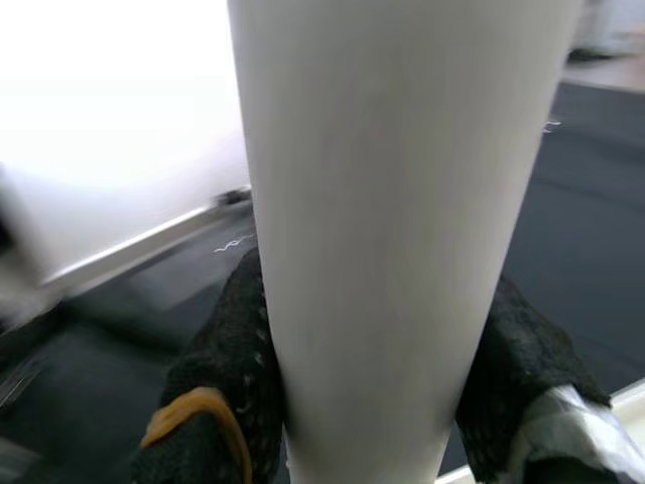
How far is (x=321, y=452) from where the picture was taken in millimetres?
68

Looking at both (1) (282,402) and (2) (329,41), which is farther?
(1) (282,402)

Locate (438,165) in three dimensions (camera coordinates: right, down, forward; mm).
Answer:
(14, -9, 50)

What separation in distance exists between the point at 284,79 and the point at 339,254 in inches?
0.89

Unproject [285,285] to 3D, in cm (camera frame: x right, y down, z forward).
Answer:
(-0.5, 0.7, 5.4)

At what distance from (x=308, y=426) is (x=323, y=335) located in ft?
0.068

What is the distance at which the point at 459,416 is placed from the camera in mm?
68

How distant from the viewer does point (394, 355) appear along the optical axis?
5.4cm

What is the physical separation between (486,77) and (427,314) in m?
0.029

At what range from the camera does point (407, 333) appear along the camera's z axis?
0.052m

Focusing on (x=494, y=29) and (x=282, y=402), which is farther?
(x=282, y=402)

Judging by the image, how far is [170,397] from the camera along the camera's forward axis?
0.181ft

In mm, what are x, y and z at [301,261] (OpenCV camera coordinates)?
(-3, 3, 52)

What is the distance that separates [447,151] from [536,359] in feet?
0.104

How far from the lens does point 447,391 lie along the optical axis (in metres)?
0.061

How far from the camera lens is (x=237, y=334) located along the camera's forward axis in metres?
0.060

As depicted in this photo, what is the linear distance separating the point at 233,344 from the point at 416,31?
47 millimetres

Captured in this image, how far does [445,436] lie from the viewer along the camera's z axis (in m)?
0.072

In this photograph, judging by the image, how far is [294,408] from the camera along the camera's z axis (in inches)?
2.59
